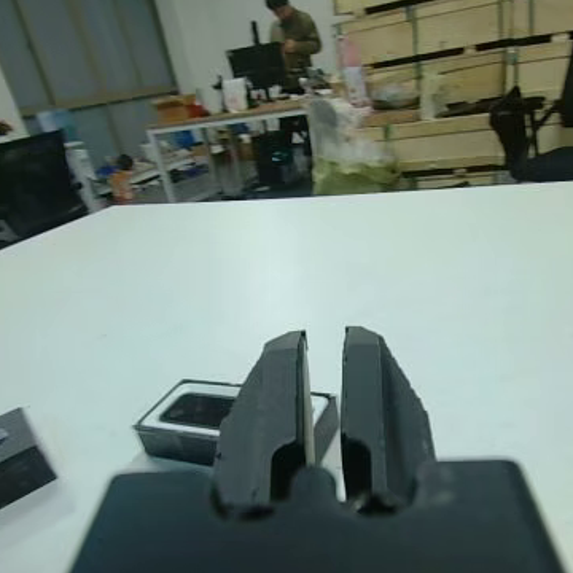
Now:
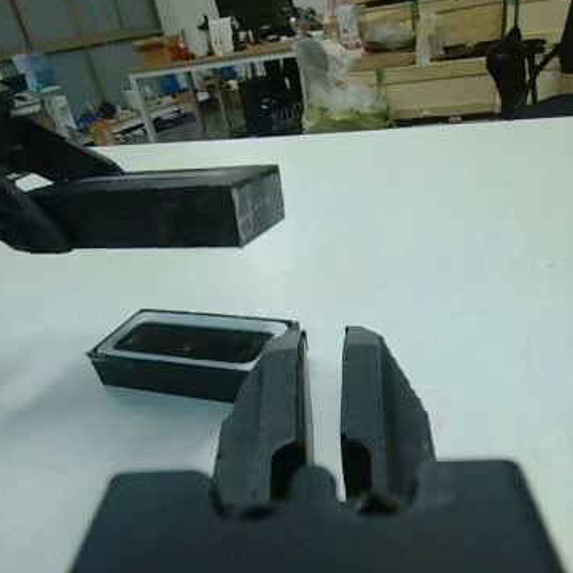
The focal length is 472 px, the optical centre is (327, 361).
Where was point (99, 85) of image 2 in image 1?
[118, 139]
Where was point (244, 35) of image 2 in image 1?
[256, 94]
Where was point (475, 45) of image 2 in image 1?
[477, 102]
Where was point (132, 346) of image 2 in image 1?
[176, 418]
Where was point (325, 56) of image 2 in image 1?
[334, 114]
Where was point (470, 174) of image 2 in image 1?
[485, 239]
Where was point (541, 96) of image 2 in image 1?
[543, 149]
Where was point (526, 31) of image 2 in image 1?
[525, 89]
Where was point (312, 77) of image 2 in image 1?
[322, 133]
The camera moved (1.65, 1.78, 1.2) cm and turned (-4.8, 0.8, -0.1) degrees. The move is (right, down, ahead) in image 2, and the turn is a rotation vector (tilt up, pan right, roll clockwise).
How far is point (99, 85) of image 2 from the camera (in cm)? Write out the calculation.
Same point in image 1: (118, 139)
Lens distortion: small
Without the rotation = (118, 139) rotated by (4.8, -0.8, 0.1) degrees = (101, 87)
Parallax in x = 101 - 99 = 2 px, too small to triangulate
Depth by eye ~ 413.6 cm
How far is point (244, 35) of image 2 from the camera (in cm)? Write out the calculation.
Same point in image 1: (256, 94)
Lens distortion: small
Without the rotation = (256, 94) rotated by (4.8, -0.8, 0.1) degrees = (246, 38)
Parallax in y = 38 - 35 = 3 px, too small to triangulate
Depth by eye ~ 316.8 cm
